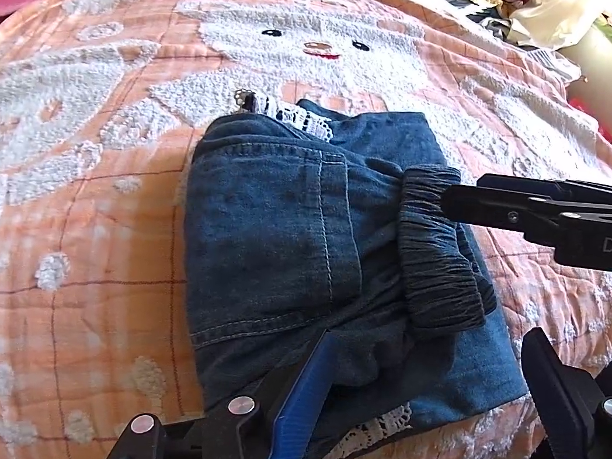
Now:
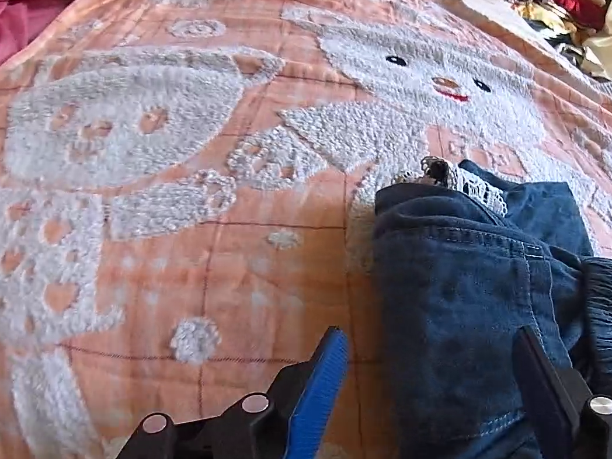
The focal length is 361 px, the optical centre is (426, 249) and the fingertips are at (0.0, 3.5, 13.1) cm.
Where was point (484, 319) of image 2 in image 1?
[263, 221]
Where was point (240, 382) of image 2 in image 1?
[79, 302]
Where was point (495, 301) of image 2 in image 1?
[280, 204]
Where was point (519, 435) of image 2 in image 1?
[299, 339]
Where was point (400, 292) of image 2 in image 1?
[191, 204]
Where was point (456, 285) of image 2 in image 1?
[238, 192]
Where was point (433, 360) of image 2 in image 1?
[205, 262]
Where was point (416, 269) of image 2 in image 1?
[205, 182]
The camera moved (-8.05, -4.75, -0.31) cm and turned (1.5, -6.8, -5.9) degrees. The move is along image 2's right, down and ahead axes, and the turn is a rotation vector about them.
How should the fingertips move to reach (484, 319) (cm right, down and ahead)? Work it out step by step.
Same point in image 1: (263, 221)
Lens distortion: too large to triangulate
Depth ≈ 16.1 cm
Right of the camera = (x - centre x) * depth / focal length = (484 - 426) * 16.1 / 361 = 2.6 cm
Down from the camera = (y - centre y) * depth / focal length = (319 - 249) * 16.1 / 361 = 3.1 cm
From the fingertips = (right, down, depth) - fingertips = (2.6, 3.1, 16.1) - (0.0, 3.5, 13.1) = (2.6, -0.4, 3.0) cm
Would closing now pinch that exact spot? no
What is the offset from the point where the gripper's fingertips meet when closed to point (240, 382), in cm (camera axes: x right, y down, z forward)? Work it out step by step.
Same point in image 1: (79, 302)
Lens distortion: too large to triangulate
Depth ≈ 14.2 cm
Right of the camera ≈ -8.6 cm
Down from the camera ≈ 6.1 cm
From the fingertips = (right, down, depth) - fingertips = (-8.6, 6.1, 14.2) - (0.0, 3.5, 13.1) = (-8.6, 2.6, 1.1) cm
Would closing now pinch that exact spot? no
